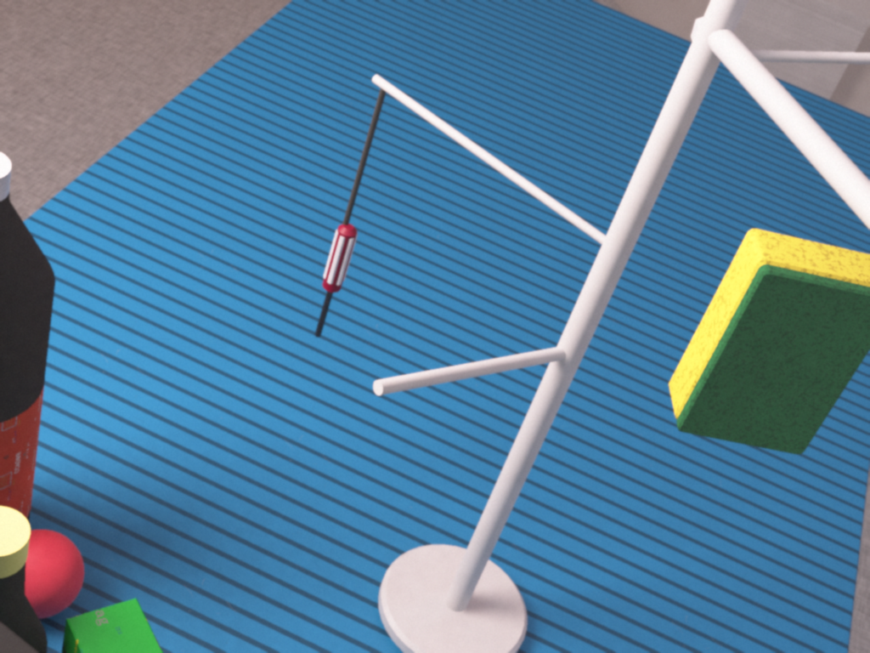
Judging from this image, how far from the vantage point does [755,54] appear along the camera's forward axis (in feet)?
2.129

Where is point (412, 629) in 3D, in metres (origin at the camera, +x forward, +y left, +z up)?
(0.906, 0.016, -0.212)

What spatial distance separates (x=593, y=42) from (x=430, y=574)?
38.41 inches

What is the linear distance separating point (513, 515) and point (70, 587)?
36.1 centimetres

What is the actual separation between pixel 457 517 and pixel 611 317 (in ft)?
1.104

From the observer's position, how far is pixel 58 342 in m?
1.042

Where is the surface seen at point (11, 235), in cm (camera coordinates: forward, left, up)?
(70.5, 23.0, 4.9)

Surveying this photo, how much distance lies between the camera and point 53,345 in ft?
3.405

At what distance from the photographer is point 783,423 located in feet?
1.835

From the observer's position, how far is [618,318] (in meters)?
1.272

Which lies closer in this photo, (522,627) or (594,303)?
(594,303)

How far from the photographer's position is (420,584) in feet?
3.078

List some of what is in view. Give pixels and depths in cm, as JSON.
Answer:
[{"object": "ball", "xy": [52, 572], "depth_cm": 81.8}]

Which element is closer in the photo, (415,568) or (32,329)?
(32,329)

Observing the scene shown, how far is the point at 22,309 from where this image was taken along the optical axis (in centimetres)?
71.7

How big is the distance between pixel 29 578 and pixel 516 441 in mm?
318

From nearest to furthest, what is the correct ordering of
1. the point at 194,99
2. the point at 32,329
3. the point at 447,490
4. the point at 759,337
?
the point at 759,337 → the point at 32,329 → the point at 447,490 → the point at 194,99

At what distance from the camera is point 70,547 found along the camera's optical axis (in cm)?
83.7
